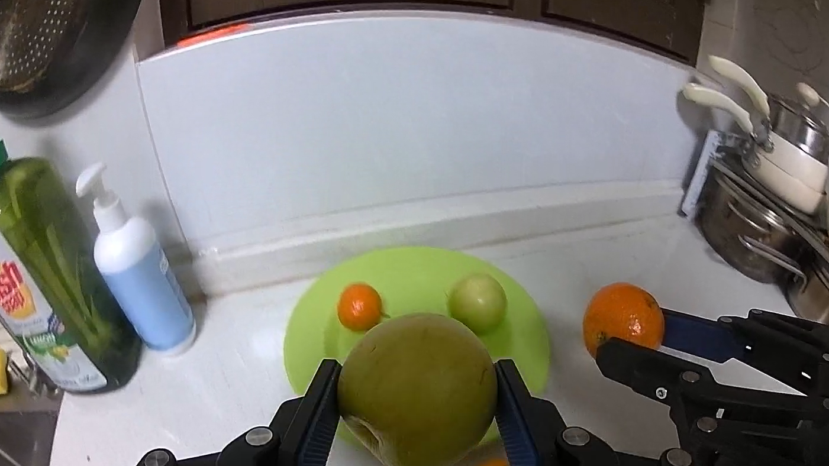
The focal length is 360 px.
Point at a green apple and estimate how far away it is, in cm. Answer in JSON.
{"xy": [479, 303], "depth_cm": 28.9}
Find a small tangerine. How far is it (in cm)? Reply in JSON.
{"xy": [359, 305], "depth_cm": 28.7}
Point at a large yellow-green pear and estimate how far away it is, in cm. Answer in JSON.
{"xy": [416, 392], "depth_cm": 9.0}
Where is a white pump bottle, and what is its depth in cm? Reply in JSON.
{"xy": [138, 282], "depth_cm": 22.0}
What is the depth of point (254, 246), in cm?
33.5
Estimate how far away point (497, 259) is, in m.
0.40
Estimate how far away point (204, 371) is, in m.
0.27
